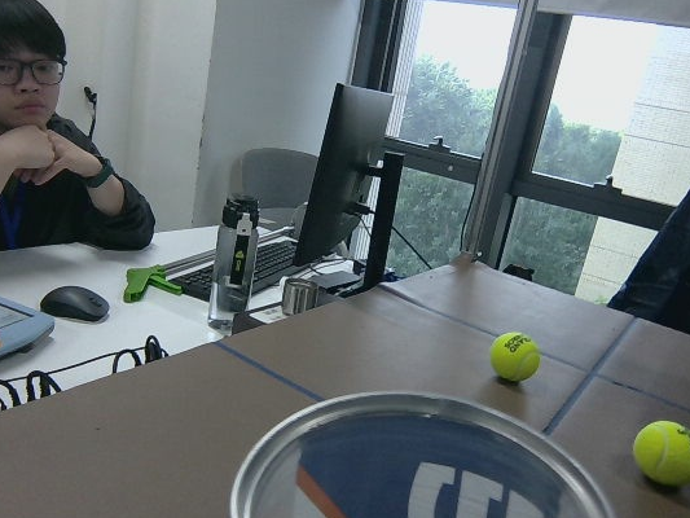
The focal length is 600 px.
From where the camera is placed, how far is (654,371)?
0.96m

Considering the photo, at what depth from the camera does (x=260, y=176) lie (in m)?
2.55

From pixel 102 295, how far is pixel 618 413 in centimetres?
87.7

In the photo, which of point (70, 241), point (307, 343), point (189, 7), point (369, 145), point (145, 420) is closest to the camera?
point (145, 420)

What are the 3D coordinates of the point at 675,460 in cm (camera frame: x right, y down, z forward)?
(34.2, 20.9, 60.9)

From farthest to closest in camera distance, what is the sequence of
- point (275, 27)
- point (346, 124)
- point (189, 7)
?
point (275, 27) > point (189, 7) > point (346, 124)

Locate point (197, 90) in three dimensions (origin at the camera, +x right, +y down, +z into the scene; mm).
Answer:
(-557, -639, 2310)

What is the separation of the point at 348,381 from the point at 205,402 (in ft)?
0.60

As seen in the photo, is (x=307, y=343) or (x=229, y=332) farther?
(x=229, y=332)

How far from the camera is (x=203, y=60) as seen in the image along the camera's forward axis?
2.27 m

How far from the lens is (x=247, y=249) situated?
3.346 feet

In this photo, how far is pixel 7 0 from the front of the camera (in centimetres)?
103.7

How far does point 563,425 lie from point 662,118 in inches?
85.53

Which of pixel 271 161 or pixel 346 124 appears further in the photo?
pixel 271 161

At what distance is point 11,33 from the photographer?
103.4cm

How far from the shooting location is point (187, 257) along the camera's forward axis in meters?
1.40

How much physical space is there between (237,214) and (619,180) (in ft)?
6.92

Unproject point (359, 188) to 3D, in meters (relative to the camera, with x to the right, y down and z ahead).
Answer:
(0.030, -0.147, 1.261)

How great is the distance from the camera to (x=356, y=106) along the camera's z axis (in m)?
1.06

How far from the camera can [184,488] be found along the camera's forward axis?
50.9 cm

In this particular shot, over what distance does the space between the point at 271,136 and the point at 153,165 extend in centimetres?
50.7

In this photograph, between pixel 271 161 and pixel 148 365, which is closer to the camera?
pixel 148 365

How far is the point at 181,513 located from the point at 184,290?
74.2 cm
